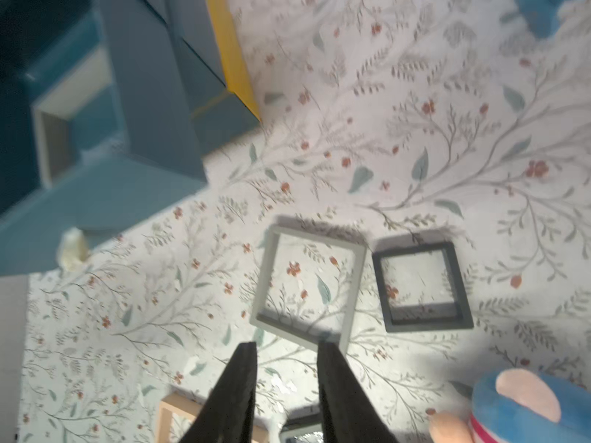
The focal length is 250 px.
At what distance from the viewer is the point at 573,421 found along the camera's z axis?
15.9 cm

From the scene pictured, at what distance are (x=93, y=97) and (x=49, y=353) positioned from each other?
46.5 cm

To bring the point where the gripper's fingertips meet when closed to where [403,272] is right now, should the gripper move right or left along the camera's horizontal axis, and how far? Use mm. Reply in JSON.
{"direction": "right", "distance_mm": 113}

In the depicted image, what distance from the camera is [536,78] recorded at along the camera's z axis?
23.7 centimetres

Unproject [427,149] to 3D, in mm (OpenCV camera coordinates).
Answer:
(137, -70, 262)

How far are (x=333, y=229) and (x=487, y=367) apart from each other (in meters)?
0.18

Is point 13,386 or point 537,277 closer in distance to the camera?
point 537,277

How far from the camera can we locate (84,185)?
126 mm

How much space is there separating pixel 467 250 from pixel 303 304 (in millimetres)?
172

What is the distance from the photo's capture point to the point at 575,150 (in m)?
0.22

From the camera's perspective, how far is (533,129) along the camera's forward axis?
233mm

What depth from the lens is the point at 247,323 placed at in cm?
30.7

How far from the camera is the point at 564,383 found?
0.565 feet

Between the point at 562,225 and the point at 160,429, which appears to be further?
the point at 160,429

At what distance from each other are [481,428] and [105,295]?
0.49 metres

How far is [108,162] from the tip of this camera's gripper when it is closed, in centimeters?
11.7

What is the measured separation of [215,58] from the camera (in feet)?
0.82

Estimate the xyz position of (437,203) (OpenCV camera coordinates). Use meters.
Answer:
(0.142, -0.017, 0.253)

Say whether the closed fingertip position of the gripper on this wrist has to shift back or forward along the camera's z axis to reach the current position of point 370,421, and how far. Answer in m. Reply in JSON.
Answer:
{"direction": "back", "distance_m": 0.035}

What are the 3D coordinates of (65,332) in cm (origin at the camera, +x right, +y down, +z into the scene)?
(-40.4, 18.2, 42.1)

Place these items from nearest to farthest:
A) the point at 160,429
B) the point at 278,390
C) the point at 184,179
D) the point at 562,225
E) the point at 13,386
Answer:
the point at 184,179
the point at 562,225
the point at 278,390
the point at 160,429
the point at 13,386

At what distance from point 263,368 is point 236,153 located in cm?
26.0

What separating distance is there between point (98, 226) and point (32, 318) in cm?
49.5

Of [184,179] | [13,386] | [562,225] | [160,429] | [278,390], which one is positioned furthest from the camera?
[13,386]

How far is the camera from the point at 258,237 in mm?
316

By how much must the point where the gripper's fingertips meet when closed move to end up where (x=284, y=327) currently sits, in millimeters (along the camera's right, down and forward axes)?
(-9, 65, 193)

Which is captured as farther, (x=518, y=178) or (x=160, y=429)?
(x=160, y=429)
